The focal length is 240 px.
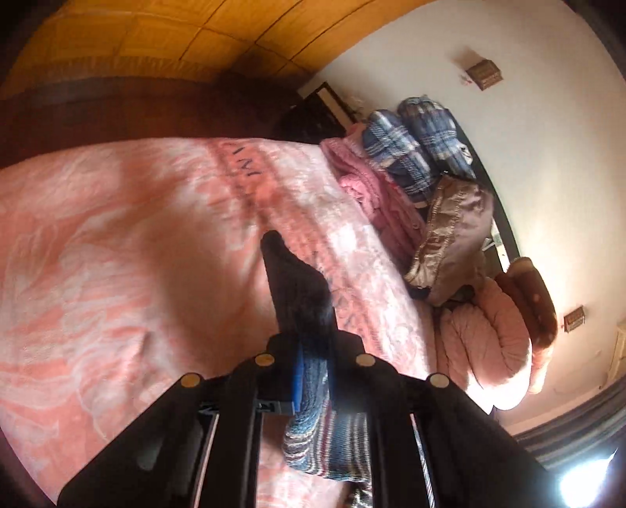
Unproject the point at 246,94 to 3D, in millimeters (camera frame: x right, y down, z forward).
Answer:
(-457, -1091, 1297)

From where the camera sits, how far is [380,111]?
1.838ft

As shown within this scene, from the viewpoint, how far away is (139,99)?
2.243ft

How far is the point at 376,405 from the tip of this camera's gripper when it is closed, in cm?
7.7

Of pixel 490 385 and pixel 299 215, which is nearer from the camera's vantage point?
pixel 299 215

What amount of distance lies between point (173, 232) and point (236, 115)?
1228mm

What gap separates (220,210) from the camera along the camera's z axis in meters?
0.310

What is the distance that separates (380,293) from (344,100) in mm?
1378

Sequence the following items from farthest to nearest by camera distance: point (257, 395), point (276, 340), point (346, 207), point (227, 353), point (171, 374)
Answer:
point (346, 207) > point (227, 353) > point (171, 374) > point (276, 340) > point (257, 395)

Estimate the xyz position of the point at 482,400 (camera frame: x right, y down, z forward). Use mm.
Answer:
(600, 514, 583)

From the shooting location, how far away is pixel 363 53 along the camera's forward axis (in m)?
1.335

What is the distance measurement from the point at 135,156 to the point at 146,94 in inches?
38.01

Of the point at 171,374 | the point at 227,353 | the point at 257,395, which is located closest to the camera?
the point at 257,395

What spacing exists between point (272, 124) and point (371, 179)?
1046mm

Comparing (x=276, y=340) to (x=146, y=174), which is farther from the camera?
(x=146, y=174)

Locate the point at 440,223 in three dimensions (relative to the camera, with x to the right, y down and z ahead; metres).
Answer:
(0.336, -0.089, 0.575)

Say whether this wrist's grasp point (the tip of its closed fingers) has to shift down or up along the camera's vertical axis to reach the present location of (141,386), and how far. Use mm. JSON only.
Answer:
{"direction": "down", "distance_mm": 81}

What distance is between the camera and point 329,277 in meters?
0.413

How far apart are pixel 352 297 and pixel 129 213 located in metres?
0.383

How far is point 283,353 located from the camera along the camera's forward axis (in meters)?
0.082

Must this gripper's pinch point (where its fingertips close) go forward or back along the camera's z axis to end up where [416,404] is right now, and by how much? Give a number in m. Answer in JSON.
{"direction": "back", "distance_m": 0.069}

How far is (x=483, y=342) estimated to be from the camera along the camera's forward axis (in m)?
0.585

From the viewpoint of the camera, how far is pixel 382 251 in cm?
66.1

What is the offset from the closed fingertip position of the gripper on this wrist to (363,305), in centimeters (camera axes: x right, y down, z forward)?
(9.7, 6.2, 33.0)

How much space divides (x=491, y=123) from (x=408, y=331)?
1579mm

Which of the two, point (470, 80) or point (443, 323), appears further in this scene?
point (470, 80)

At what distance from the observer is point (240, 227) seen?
12.61 inches
